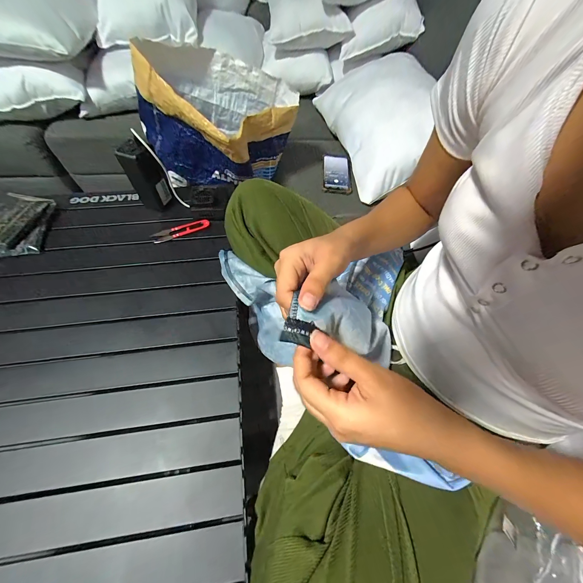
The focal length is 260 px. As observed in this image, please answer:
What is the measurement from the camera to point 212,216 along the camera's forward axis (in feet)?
1.845

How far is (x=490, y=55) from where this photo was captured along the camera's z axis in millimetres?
185

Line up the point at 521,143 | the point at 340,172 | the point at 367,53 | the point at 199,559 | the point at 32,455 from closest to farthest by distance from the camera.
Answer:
the point at 521,143, the point at 199,559, the point at 32,455, the point at 340,172, the point at 367,53

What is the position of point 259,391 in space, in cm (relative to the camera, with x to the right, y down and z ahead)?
(-9.2, 29.0, 75.2)

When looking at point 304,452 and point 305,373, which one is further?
point 304,452

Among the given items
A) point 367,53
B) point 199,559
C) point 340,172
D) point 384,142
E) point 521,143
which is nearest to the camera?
point 521,143

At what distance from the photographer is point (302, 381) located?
196mm

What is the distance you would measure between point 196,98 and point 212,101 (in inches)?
1.60

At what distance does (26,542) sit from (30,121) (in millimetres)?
1067

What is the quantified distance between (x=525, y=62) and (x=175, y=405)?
50.4cm

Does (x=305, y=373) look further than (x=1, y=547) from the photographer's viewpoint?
No

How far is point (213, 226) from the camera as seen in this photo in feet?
1.864

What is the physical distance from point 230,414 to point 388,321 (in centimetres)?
27.0

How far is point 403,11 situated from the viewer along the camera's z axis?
774 millimetres

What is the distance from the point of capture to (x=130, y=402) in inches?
15.12

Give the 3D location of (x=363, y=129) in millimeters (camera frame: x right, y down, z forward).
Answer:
(182, -412, 661)

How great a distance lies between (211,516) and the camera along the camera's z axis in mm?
322

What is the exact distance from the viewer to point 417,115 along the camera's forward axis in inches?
24.81

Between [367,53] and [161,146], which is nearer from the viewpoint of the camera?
[161,146]

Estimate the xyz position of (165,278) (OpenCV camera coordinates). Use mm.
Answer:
(-240, -26, 496)

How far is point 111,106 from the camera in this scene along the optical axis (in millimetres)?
824

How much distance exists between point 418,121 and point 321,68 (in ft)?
1.577

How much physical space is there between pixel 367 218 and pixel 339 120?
59.0 centimetres
